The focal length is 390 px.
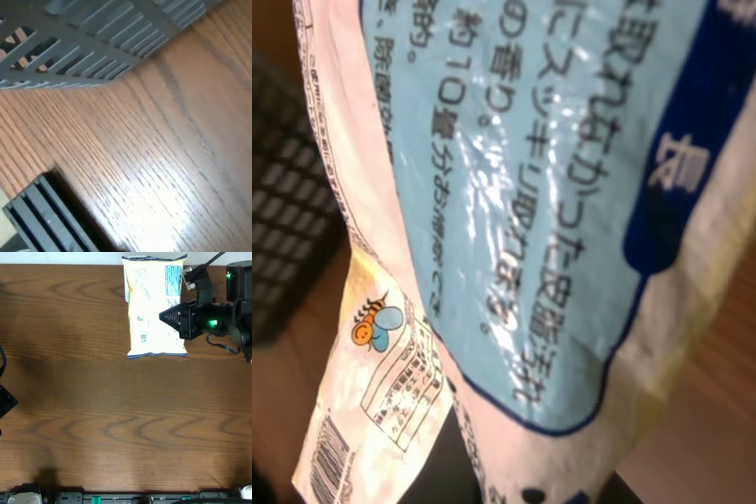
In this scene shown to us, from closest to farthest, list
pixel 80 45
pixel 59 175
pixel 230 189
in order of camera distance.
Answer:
pixel 80 45 → pixel 230 189 → pixel 59 175

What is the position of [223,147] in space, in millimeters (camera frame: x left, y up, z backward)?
(-88, -19, -341)

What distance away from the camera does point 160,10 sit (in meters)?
0.24

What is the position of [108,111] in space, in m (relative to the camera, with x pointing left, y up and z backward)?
(0.016, 0.013, -0.375)

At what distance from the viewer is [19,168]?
404 millimetres

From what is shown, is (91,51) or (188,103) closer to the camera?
(91,51)

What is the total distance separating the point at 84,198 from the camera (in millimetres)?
381

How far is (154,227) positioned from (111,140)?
0.305 ft

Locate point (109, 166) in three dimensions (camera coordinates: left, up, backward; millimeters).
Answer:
(15, -39, -374)

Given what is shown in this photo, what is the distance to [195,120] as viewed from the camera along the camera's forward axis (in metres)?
0.35

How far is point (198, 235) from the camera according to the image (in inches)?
13.61

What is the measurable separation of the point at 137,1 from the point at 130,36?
4.9 centimetres

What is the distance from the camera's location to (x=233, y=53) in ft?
1.11

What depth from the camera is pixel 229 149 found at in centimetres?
33.9

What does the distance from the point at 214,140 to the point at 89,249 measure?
152mm

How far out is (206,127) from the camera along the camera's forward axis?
13.60 inches

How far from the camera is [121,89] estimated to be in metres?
0.37

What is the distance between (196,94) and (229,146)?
2.18 inches

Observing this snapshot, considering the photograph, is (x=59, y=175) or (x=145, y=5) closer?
(x=145, y=5)

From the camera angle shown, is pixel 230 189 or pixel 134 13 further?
pixel 230 189

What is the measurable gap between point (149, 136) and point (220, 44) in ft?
0.35

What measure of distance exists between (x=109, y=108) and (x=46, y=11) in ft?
0.73

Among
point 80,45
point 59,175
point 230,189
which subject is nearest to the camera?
point 80,45
